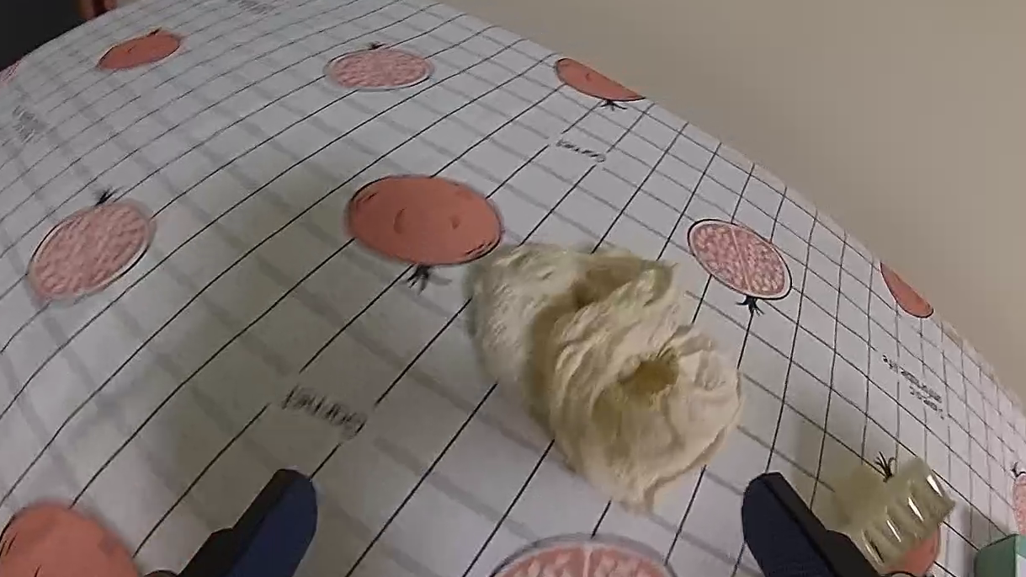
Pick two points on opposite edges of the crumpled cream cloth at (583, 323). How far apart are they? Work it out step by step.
Actual size ~ 11.0 cm
Edge pixels: (517, 246), (704, 464)
Size in the image = sqrt((704 - 517)**2 + (464 - 246)**2) = 287 px
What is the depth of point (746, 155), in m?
0.37
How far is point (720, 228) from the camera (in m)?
0.29
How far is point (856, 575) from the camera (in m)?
0.07
